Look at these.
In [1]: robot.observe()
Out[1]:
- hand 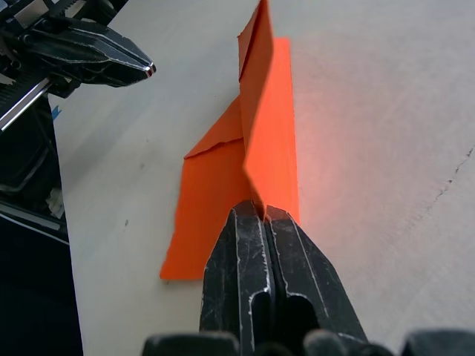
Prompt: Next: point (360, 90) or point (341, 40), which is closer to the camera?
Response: point (360, 90)

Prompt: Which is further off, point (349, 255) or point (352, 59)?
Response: point (352, 59)

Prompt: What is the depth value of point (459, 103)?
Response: 11.1 cm

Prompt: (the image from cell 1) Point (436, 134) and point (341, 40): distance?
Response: 8.0 cm

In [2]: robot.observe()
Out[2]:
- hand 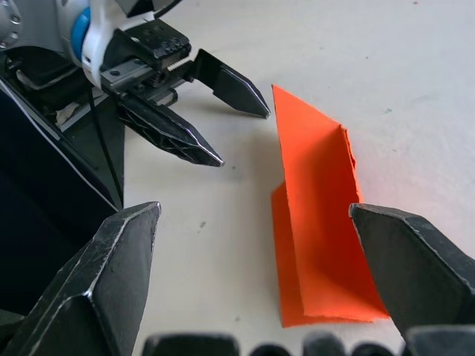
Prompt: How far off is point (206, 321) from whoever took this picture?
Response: 15.0 cm

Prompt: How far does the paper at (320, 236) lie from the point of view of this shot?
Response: 13.6 cm

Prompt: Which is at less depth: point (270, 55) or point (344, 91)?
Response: point (344, 91)

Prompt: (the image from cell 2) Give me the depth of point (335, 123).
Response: 17.8 cm

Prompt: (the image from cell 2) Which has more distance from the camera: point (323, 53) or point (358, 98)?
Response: point (323, 53)

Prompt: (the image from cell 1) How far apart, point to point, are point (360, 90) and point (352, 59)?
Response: 2.3 cm

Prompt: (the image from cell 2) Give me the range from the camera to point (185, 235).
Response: 18.5 cm

